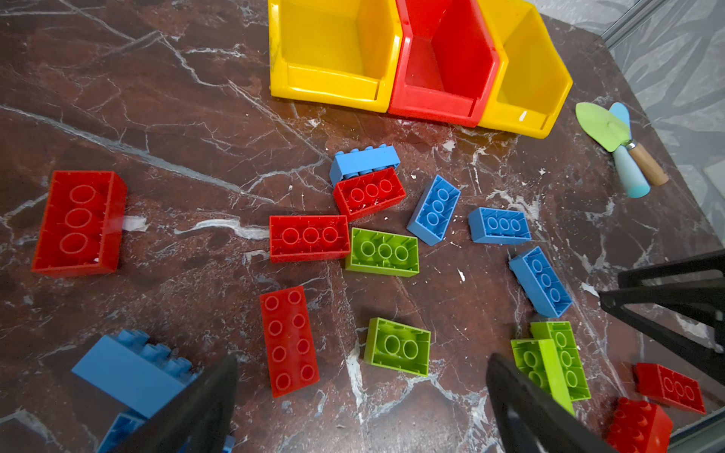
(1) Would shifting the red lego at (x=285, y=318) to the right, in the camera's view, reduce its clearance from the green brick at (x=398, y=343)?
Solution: yes
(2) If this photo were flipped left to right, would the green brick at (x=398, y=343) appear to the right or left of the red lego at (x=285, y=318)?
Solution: left
